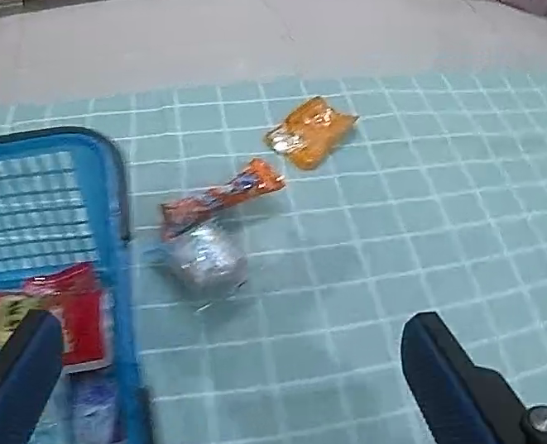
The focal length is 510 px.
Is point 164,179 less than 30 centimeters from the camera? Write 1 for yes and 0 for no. 0
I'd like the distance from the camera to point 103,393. about 29.9 centimeters
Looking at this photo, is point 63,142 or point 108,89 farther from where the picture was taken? point 108,89
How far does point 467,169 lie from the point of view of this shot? about 48.4 centimeters
